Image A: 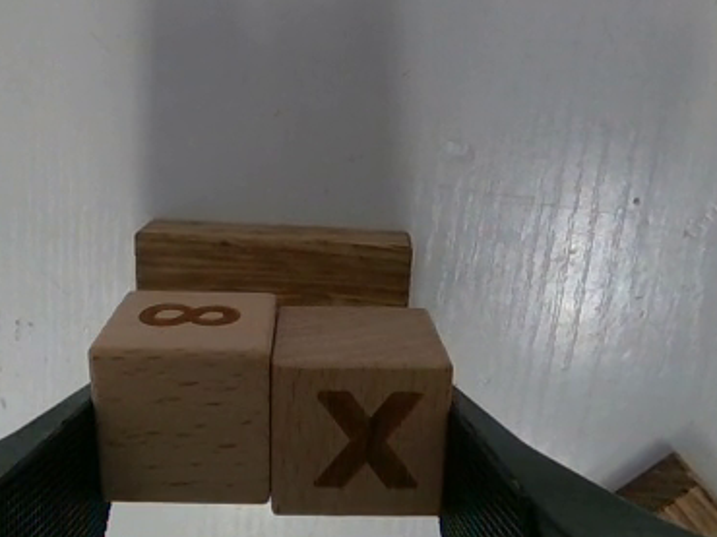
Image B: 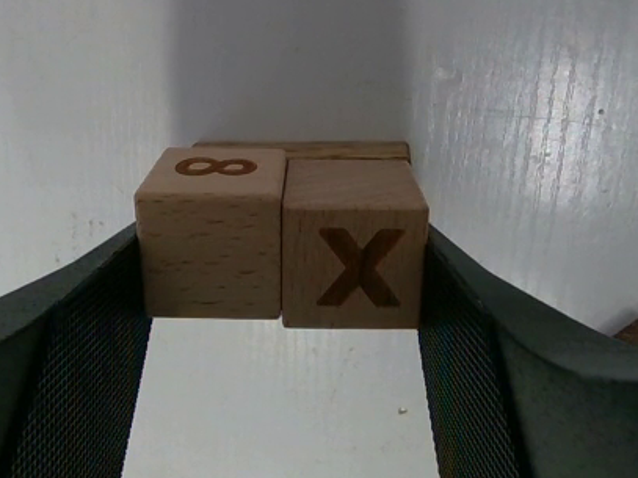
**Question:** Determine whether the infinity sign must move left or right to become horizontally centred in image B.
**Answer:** right

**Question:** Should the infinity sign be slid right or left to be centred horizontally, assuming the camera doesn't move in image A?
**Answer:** right

